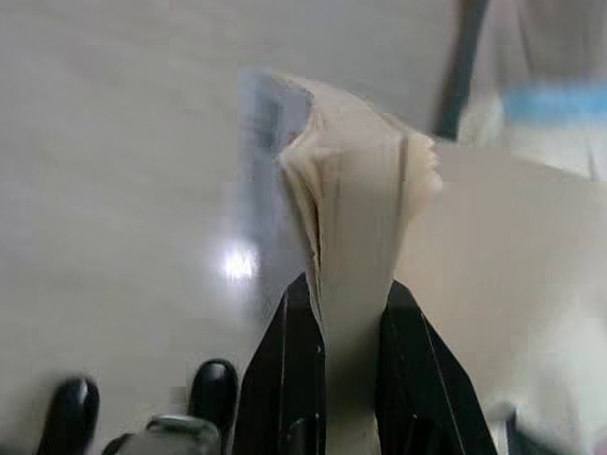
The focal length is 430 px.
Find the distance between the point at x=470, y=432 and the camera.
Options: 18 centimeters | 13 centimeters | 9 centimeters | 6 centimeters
6 centimeters
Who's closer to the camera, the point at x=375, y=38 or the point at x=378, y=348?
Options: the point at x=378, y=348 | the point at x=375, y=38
the point at x=378, y=348
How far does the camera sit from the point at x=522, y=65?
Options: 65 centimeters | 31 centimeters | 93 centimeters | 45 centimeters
45 centimeters
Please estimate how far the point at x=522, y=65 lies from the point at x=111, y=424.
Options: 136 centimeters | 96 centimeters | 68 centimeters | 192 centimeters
68 centimeters
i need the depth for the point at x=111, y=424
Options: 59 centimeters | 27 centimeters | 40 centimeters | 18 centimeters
59 centimeters
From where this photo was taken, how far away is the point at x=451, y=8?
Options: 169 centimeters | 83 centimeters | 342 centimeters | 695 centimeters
83 centimeters
